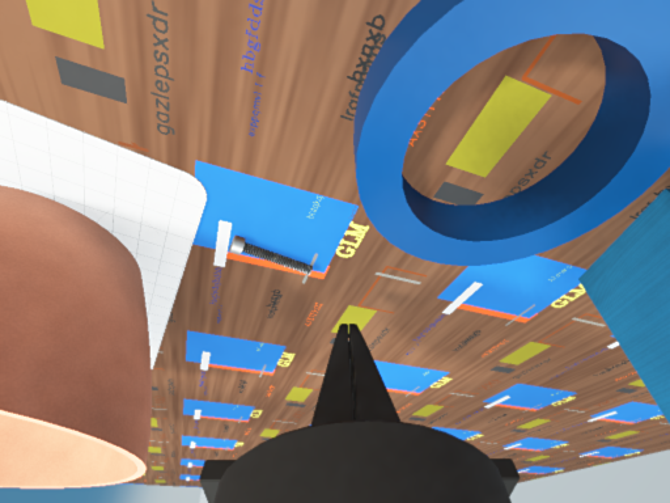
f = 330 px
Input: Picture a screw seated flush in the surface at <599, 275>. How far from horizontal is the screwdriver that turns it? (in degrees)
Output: 0
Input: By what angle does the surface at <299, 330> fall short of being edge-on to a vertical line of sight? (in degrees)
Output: 90
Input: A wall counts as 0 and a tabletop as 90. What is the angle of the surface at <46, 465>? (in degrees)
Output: 12
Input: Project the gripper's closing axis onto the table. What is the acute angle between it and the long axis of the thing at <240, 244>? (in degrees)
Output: 29
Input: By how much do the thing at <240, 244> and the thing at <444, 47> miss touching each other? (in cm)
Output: 5.3
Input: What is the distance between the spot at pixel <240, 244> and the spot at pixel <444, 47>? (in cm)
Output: 12.1
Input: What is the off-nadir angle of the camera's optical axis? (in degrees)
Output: 47
